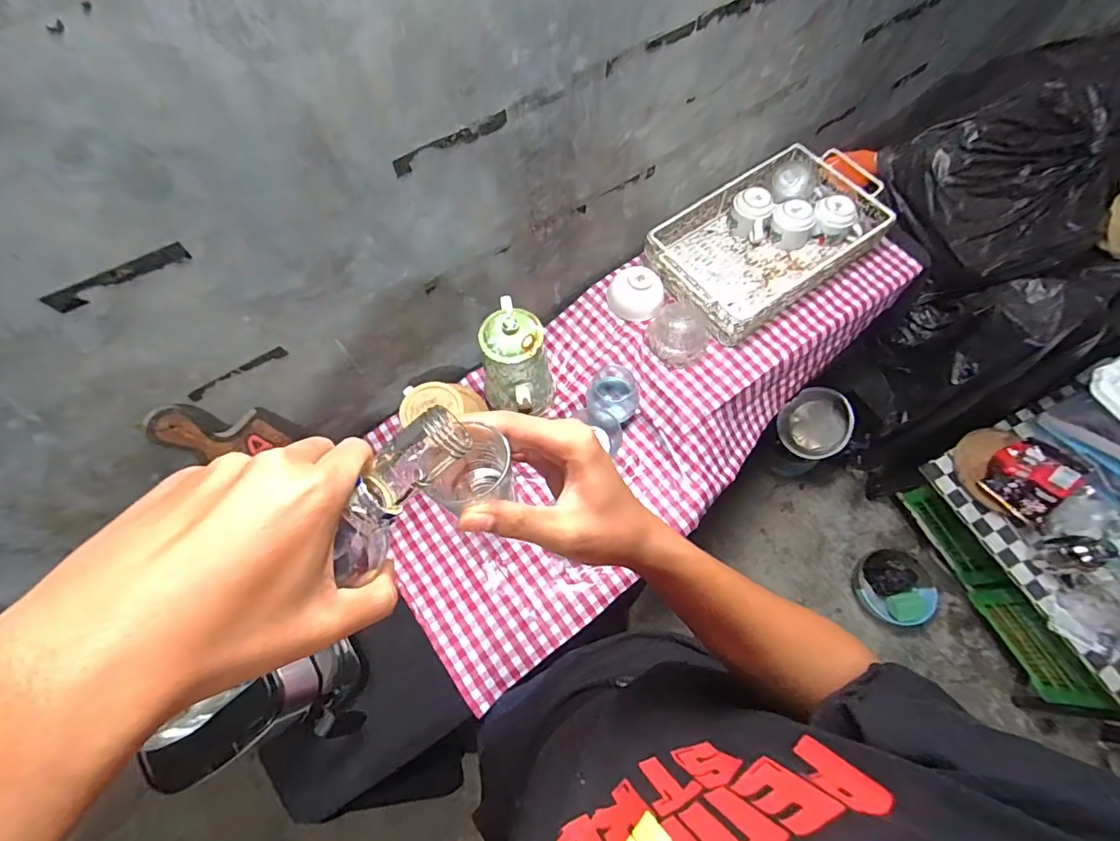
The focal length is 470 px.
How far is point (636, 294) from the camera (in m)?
0.875
